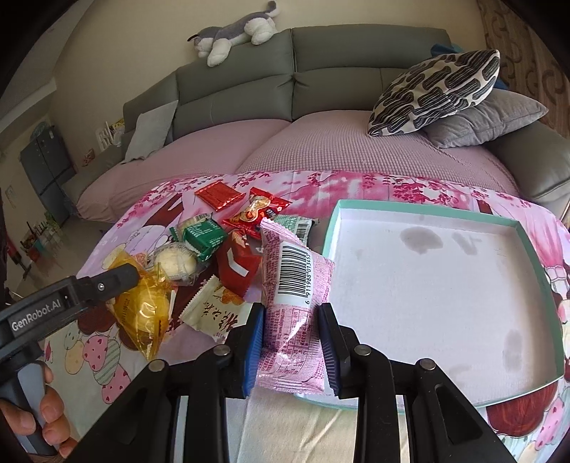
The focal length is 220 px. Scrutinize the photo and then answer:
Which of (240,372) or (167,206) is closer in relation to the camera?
(240,372)

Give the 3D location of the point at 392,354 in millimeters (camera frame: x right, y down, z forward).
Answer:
(90, 90, 161)

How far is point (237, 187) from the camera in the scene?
409 mm

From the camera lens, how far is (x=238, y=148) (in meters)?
0.65

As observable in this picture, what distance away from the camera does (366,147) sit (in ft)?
1.40

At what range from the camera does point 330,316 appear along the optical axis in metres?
0.10

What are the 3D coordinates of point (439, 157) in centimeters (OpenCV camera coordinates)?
(32.3, -20.1, 35.9)

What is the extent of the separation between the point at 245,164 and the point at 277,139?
0.438 feet

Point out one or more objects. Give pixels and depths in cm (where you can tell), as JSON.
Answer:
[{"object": "pink barcode packet", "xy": [292, 292], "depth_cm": 11.5}, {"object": "white zigzag-edged packet", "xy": [214, 310], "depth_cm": 21.2}, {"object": "teal-rimmed white tray", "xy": [498, 267]}]

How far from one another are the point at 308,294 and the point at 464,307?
0.595ft

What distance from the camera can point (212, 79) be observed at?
34.62 inches

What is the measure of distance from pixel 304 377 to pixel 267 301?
46 mm

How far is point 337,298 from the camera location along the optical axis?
0.693ft

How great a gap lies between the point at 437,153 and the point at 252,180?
0.41m

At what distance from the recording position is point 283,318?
4.22 inches

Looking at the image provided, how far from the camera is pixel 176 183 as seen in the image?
493 millimetres

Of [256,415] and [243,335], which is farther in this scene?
[256,415]

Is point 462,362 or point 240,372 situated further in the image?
point 462,362
